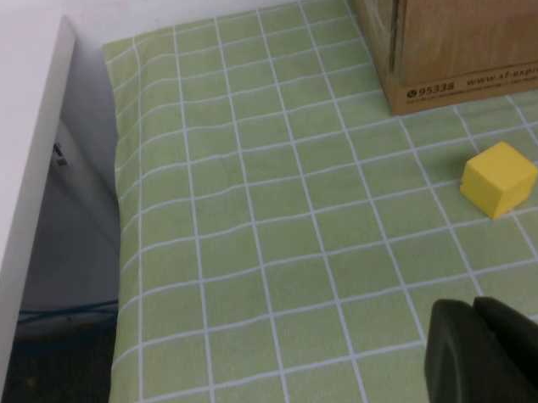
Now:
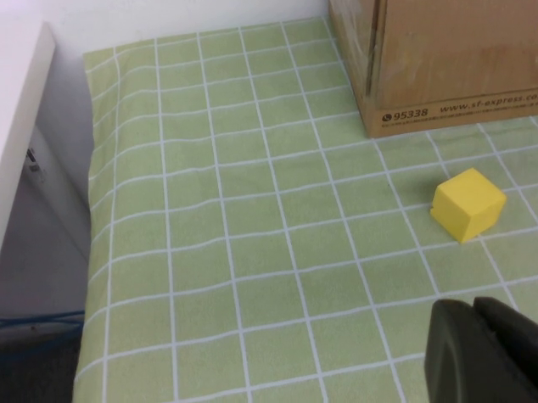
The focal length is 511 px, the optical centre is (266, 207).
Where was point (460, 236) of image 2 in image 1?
[492, 212]
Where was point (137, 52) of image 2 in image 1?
[155, 41]
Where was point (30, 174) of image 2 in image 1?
[57, 168]
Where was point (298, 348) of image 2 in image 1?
[329, 330]
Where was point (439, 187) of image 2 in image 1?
[468, 162]
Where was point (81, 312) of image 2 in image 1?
[115, 302]
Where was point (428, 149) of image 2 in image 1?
[455, 124]
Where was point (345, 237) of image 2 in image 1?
[373, 218]
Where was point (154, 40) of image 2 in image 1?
[173, 27]
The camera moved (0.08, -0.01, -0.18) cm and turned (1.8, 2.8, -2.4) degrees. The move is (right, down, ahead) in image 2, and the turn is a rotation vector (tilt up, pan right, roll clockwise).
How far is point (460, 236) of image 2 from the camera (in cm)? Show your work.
In image 1: (492, 212)
Lens distortion: small
Corrected for the turn = (492, 212) rotated by (-1.8, -2.8, 2.4) degrees = (462, 237)
Parallax in x = 462 − 460 = 2 px, too small to triangulate
Estimated depth ≈ 39.7 cm
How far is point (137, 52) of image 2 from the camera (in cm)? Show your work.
In image 1: (155, 41)
Lens distortion: small
Corrected for the turn = (155, 41) rotated by (-1.8, -2.8, 2.4) degrees = (137, 52)
Parallax in x = 137 − 137 = 0 px, too small to triangulate
Estimated depth ≈ 60.3 cm
